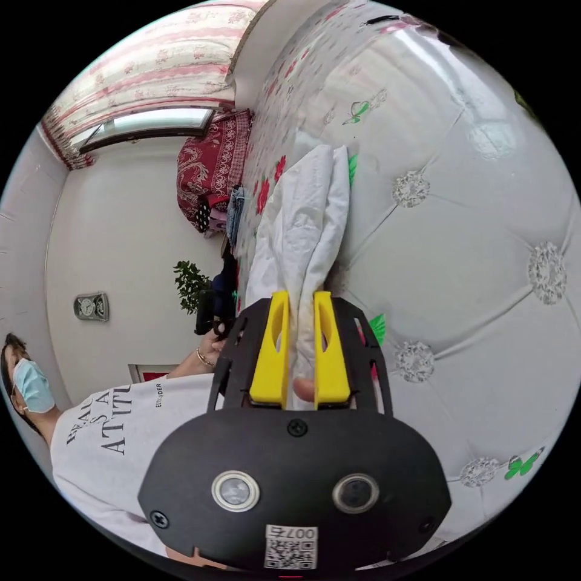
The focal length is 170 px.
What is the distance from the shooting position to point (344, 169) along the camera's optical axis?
18.0 centimetres

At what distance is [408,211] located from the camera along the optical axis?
125mm

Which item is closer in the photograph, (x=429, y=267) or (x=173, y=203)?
(x=429, y=267)

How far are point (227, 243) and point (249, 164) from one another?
0.746m

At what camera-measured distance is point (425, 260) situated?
0.117 meters

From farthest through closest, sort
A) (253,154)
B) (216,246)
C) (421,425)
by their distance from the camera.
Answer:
(216,246) > (253,154) > (421,425)

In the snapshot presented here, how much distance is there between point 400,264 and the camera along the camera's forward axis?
0.139m

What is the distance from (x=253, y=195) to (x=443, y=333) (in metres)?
0.943

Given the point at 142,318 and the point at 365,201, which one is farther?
the point at 142,318

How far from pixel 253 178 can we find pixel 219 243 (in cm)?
128.1

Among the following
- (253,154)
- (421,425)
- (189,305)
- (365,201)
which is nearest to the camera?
(421,425)

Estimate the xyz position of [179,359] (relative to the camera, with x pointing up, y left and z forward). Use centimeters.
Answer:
(-78.3, 143.3, 181.8)

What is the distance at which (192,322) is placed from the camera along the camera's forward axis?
6.142ft

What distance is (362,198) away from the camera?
174 millimetres

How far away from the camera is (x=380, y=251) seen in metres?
0.160

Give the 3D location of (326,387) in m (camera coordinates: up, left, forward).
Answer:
(-0.036, -0.014, 0.062)

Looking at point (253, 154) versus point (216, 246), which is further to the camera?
point (216, 246)

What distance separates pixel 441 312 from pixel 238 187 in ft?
4.935

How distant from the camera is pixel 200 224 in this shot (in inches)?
63.77

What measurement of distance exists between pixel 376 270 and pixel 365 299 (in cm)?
3.5

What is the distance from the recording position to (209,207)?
1363mm

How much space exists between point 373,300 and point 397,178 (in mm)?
132

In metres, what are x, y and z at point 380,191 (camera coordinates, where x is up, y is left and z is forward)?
(0.116, -0.098, 0.150)
